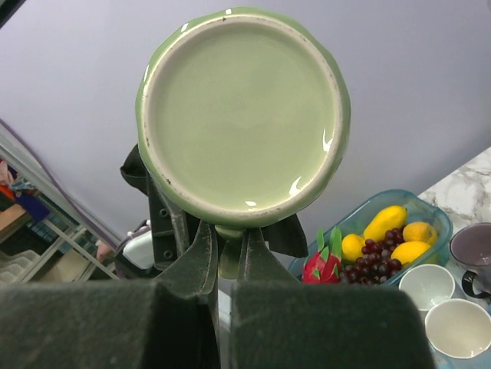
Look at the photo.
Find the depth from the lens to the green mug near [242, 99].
4.2 in
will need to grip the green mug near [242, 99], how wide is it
3.0 in
